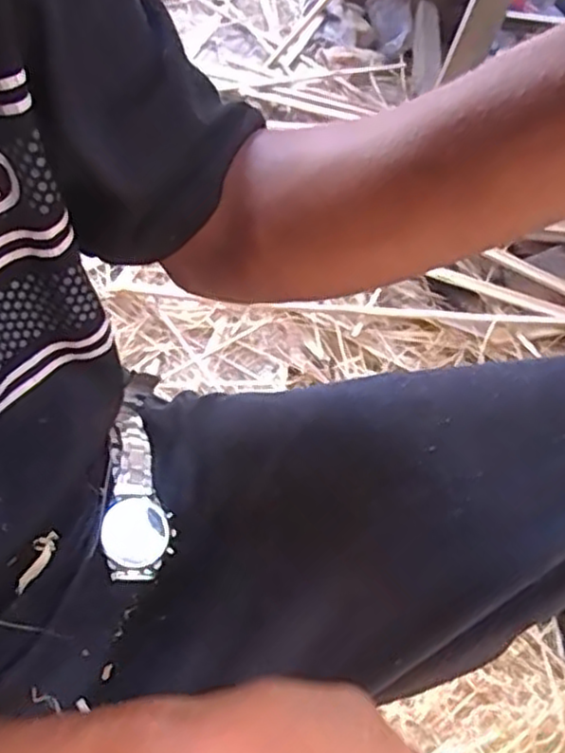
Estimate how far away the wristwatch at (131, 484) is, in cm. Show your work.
Endpoints: (155, 376), (131, 583)
True size: about 11.7 cm
Apparent size = sqrt((155 - 131)^2 + (583 - 376)^2) = 208 px
Focal length: about 710 px
Distance from the camera = focal length * true size / apparent size = 710 * 11.7 / 208 = 39.9 cm
